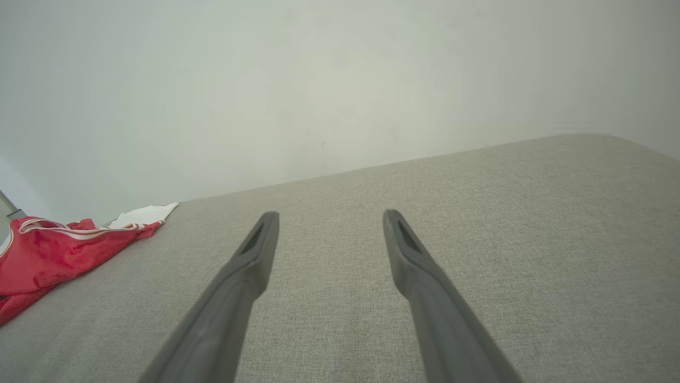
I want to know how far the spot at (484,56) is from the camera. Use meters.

0.542 meters.

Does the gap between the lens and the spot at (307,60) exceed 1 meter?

No.

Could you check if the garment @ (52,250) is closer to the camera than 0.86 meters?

Yes.

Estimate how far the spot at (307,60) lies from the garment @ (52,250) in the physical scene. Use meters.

0.567 meters.

